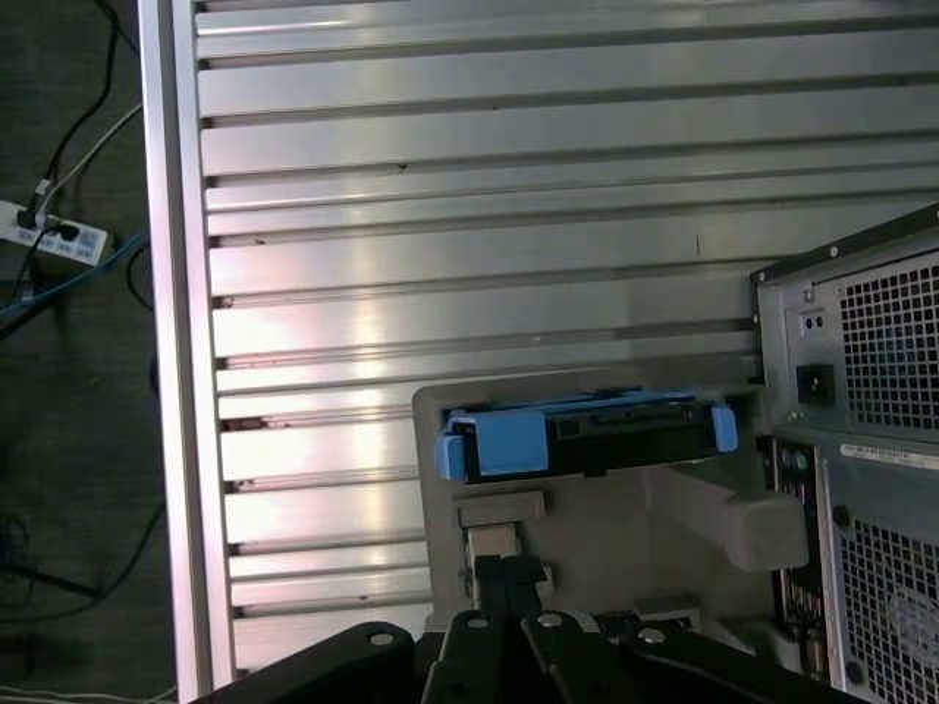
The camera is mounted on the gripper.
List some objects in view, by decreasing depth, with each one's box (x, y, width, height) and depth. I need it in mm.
1. white power strip: [0, 201, 109, 66], 1191 mm
2. gray metal computer case: [753, 207, 186, 497], 312 mm
3. blue and black cartridge: [436, 387, 302, 97], 224 mm

